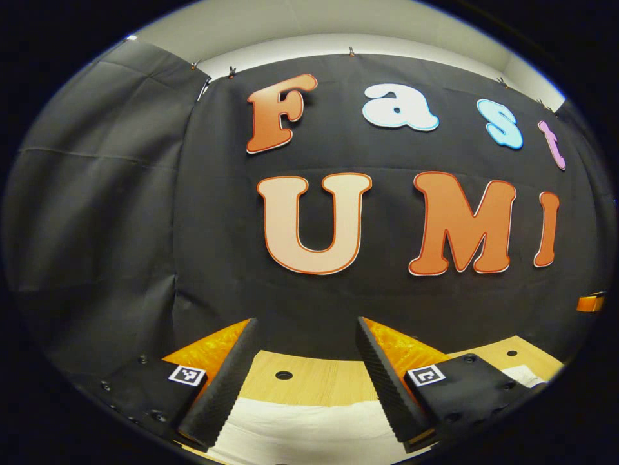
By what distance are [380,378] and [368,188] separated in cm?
51.7

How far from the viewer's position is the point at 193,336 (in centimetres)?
59.4

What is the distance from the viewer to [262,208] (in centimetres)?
63.8

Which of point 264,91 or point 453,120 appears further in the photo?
point 264,91

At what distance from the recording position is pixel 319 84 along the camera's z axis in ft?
1.886

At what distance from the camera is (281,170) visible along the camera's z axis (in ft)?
1.999

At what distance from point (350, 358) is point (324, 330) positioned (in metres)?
0.176

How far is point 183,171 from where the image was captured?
0.622m

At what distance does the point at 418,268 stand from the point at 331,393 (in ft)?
1.690

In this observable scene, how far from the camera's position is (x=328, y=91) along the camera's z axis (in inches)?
22.33

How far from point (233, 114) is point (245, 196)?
0.434m

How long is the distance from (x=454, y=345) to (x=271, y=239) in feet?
2.516

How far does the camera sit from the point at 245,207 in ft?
2.145

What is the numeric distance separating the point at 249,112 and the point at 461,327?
3.848 ft

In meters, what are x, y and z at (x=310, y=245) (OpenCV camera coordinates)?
(0.003, 0.041, 0.595)

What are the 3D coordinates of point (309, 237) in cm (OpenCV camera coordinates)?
(0.1, 1.8, 59.4)

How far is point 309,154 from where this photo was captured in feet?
1.912

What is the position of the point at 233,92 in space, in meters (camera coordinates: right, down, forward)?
(-0.341, -0.727, 0.689)

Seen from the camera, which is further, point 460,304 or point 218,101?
point 218,101

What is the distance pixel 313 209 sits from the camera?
58.6 centimetres
